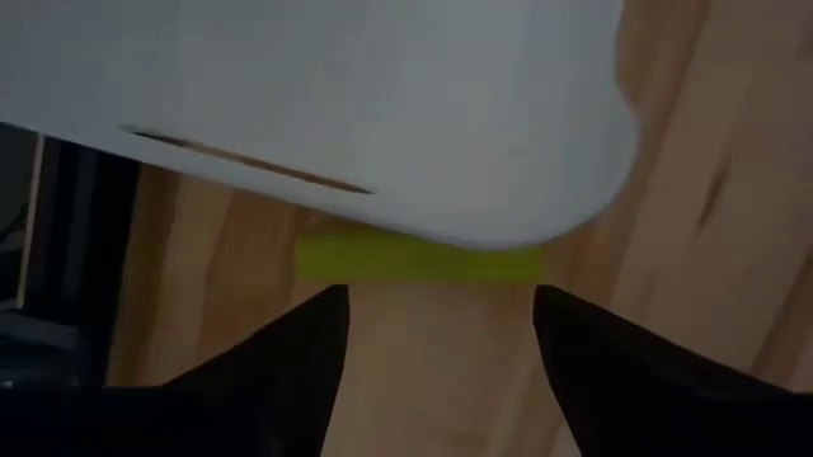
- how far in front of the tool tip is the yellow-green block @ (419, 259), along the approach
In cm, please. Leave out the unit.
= 3.1
